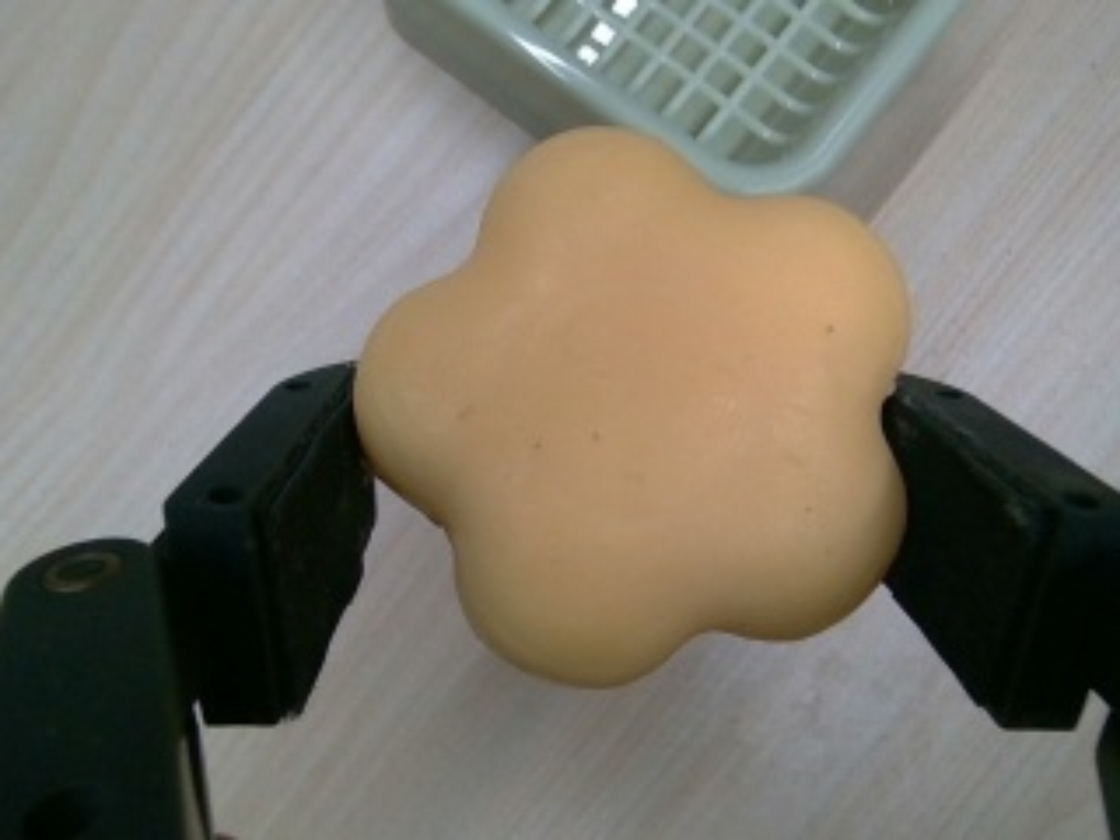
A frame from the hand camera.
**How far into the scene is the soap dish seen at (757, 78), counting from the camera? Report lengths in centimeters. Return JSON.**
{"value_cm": 17.1}

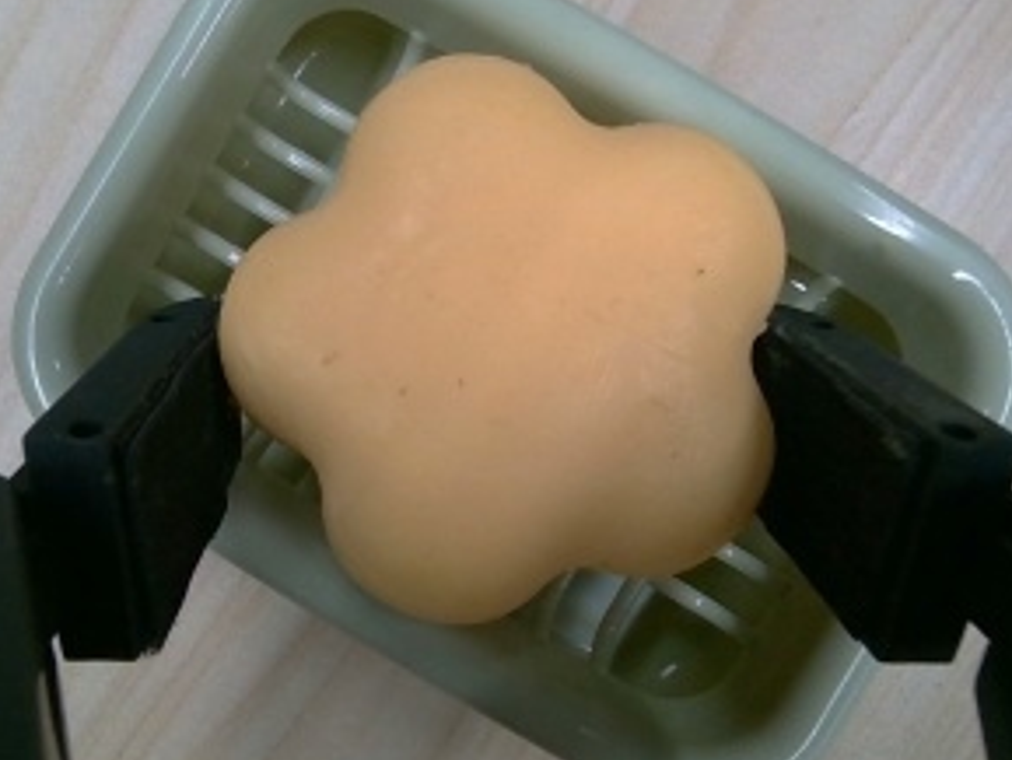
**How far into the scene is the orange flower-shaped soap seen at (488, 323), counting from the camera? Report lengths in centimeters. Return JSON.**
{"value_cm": 7.9}

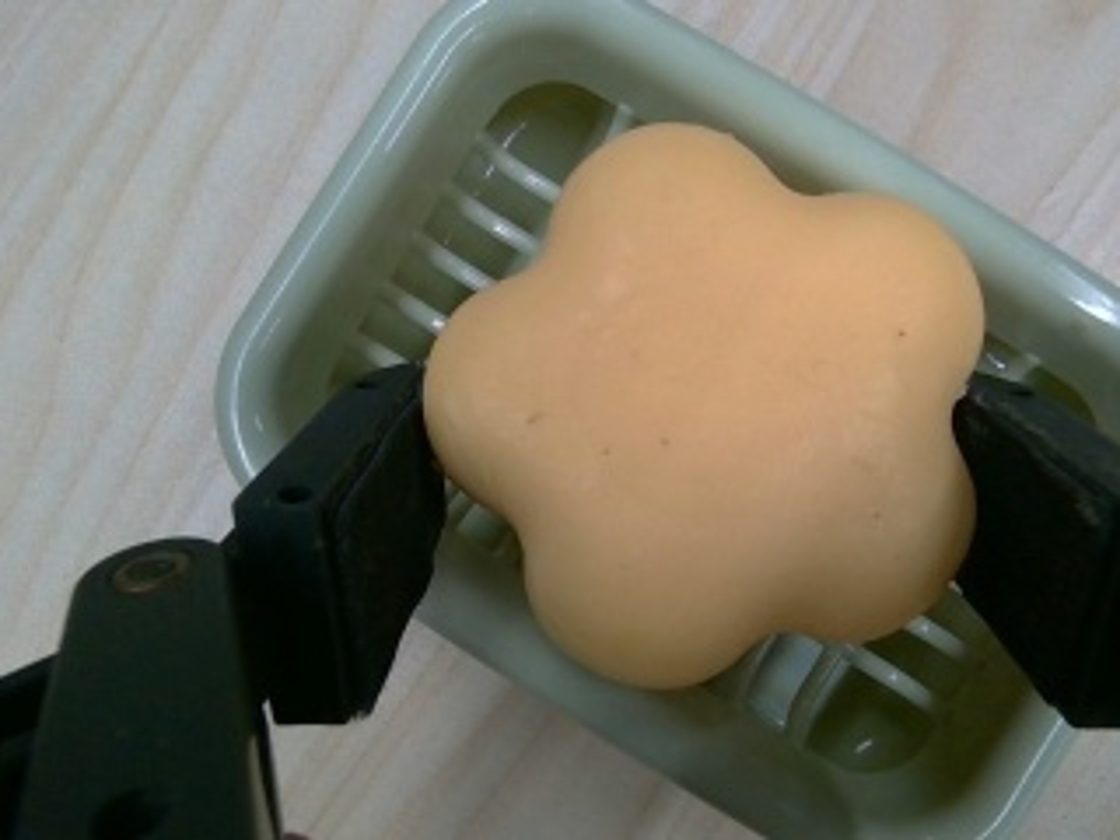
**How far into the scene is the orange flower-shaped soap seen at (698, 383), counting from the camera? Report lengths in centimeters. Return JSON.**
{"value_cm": 8.0}

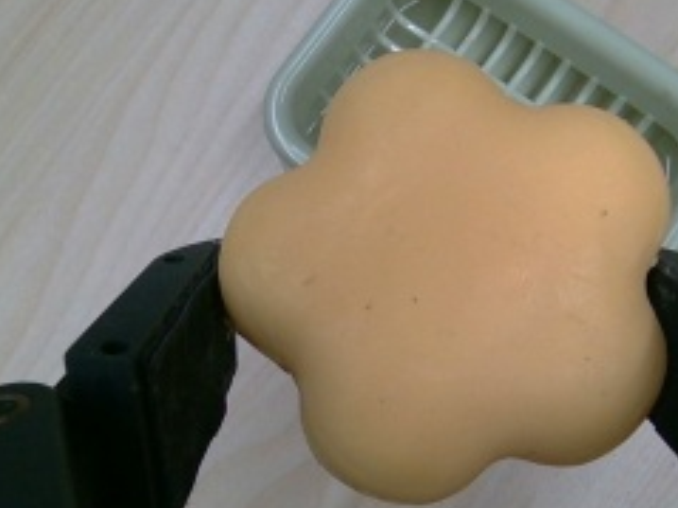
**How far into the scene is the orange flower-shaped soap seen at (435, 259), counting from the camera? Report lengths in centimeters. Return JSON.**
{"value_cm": 8.0}

